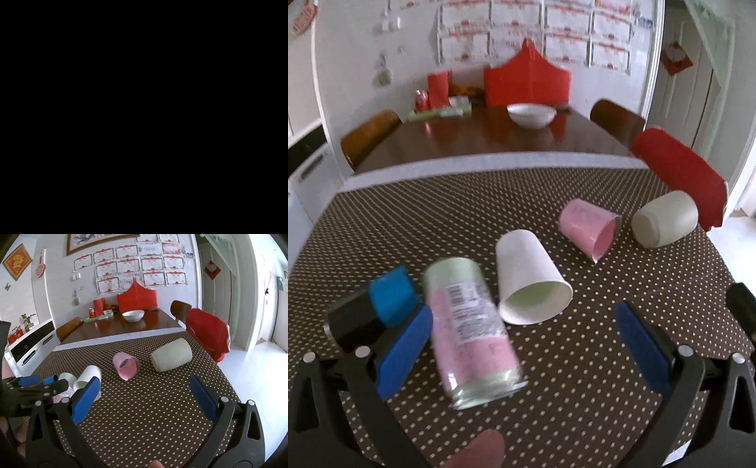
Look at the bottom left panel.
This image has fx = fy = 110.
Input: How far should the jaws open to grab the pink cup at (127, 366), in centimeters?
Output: 6.8 centimeters
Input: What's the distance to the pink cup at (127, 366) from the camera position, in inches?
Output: 12.0 inches
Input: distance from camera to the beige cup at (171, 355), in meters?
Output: 0.291 meters
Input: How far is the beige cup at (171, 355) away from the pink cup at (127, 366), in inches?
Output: 4.9 inches
